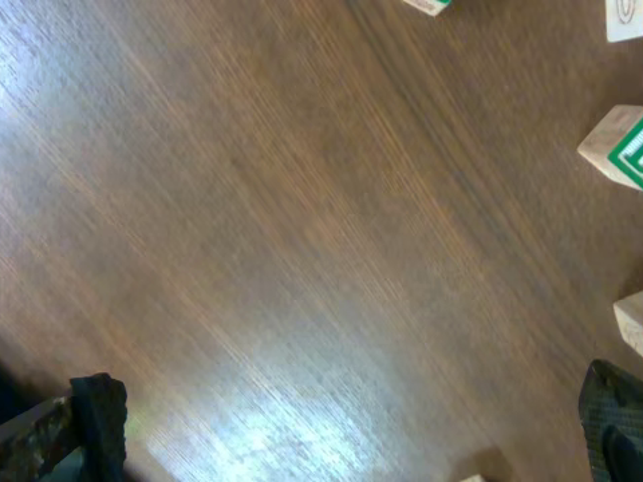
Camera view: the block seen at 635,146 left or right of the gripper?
Pretty sure it's right.

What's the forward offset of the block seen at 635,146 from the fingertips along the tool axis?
Close to 0.138 metres.

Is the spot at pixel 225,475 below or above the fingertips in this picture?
The spot at pixel 225,475 appears below the fingertips in the picture.

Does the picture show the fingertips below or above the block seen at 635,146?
The fingertips appear below the block seen at 635,146 in the picture.

